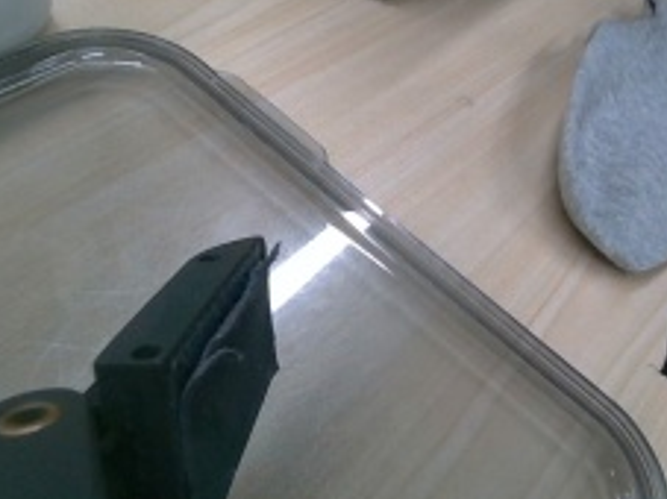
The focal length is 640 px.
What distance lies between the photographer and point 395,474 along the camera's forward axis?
140 millimetres

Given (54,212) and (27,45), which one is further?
(27,45)

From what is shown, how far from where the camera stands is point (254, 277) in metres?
0.10

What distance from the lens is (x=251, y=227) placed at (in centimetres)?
16.8

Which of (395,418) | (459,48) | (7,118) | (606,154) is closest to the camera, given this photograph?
(395,418)

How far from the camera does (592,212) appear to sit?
0.19 meters

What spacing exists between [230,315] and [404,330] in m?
0.08

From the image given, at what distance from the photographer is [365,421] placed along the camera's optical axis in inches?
5.74

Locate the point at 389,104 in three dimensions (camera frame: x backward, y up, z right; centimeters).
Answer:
(-20.6, 4.7, 1.9)

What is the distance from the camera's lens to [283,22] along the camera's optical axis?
0.713 ft

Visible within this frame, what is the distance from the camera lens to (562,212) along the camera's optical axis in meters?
0.20

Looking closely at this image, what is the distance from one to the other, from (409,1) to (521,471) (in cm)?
17.4

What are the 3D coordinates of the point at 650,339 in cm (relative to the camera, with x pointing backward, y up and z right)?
(-17.5, -2.6, 9.2)

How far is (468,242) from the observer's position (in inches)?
7.15

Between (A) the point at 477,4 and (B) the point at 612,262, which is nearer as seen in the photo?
(B) the point at 612,262

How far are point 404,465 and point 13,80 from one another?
0.462ft

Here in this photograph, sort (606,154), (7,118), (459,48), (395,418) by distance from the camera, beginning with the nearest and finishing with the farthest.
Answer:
1. (395,418)
2. (7,118)
3. (606,154)
4. (459,48)

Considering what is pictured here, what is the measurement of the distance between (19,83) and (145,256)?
6.3 centimetres

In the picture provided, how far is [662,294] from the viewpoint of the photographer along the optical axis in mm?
185

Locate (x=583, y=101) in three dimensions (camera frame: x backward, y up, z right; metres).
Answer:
(-0.210, 0.051, 0.086)

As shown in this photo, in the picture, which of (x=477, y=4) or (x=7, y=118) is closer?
(x=7, y=118)

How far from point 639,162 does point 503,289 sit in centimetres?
7.9

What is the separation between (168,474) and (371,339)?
8.9 centimetres
